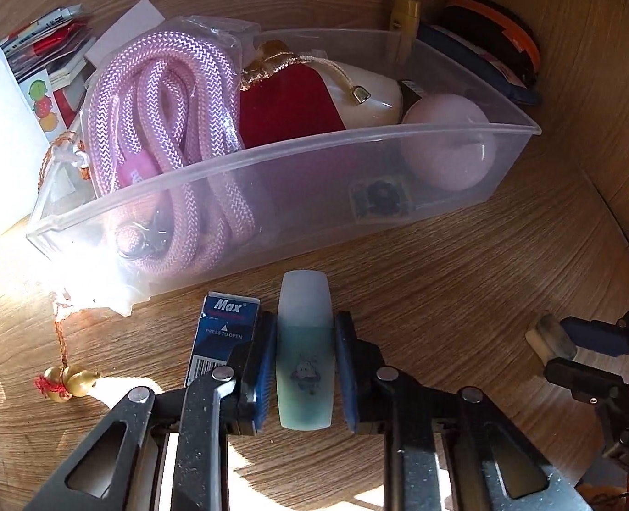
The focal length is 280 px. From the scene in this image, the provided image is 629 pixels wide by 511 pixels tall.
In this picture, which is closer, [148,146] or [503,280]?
[148,146]

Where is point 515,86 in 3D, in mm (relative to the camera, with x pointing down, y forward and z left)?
(-187, 212, -227)

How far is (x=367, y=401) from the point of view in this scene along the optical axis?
7.2 cm

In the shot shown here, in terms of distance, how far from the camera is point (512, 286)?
14.3 cm

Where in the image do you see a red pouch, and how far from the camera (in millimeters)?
[288,104], 127 millimeters

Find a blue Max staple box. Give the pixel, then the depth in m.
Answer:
(226, 334), 0.117 m

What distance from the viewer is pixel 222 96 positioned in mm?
105

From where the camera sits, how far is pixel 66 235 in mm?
67

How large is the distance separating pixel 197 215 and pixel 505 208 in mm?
206

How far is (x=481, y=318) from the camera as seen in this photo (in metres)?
0.132

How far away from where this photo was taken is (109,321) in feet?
0.396

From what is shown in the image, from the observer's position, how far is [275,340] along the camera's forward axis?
10.8 centimetres

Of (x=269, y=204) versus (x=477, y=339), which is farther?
(x=477, y=339)

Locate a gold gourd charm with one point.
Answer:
(70, 382)

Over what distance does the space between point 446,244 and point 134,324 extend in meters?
0.180

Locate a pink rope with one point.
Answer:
[159, 104]

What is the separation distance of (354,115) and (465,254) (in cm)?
10.4

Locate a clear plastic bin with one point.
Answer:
(306, 146)

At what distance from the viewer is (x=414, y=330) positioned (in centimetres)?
12.9

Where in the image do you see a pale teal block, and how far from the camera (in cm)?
(305, 366), 10.3 cm

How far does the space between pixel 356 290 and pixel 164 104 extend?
127mm

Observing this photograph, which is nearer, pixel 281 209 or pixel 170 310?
pixel 281 209

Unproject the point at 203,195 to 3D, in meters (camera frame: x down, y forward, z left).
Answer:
(-0.019, 0.084, 0.035)
